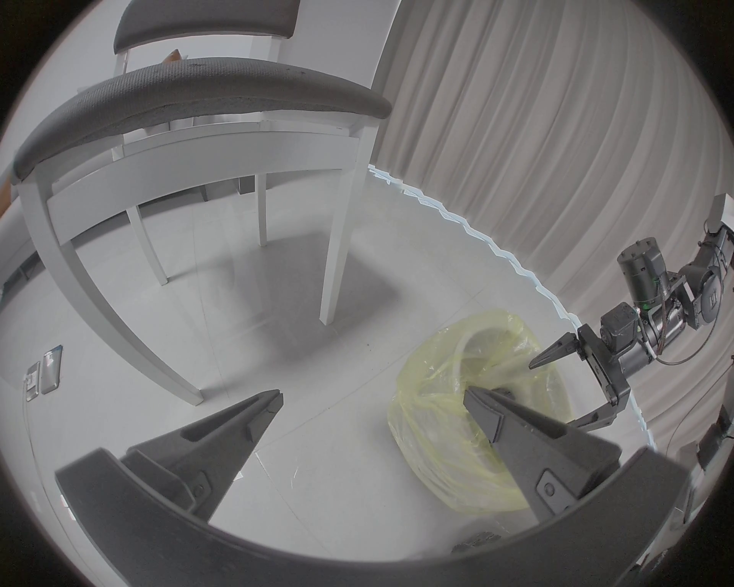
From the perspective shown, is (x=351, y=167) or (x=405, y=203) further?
(x=405, y=203)

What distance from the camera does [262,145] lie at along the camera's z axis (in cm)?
13.2

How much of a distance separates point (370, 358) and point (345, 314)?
0.133m

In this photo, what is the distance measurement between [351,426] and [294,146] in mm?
432

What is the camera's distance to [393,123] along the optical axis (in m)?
1.333

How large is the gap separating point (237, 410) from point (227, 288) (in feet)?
1.696

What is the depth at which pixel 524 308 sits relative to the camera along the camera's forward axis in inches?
30.99

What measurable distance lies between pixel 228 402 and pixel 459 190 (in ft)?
5.158

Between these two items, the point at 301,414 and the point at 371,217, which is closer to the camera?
the point at 301,414

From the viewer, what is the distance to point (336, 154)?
0.638 feet

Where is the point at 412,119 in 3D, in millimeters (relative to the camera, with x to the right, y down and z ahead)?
(349, -1362, 1197)

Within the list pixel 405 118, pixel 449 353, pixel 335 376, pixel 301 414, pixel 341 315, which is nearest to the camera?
pixel 449 353

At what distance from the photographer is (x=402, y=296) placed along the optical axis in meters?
0.612

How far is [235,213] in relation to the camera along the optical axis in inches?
27.83

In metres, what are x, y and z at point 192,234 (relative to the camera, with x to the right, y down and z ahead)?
(-0.642, -0.224, 0.562)

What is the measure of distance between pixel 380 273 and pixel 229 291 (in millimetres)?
462

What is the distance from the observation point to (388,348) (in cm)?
47.5

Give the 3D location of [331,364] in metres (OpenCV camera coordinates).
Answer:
(-0.077, 0.149, 0.411)

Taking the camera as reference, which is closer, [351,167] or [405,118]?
[351,167]

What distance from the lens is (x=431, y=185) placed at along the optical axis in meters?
1.343

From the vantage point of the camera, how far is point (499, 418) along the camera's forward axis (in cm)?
5.8

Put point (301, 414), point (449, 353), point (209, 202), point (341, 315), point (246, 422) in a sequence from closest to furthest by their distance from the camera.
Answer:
1. point (246, 422)
2. point (449, 353)
3. point (301, 414)
4. point (341, 315)
5. point (209, 202)

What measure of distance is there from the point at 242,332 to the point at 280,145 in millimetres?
395
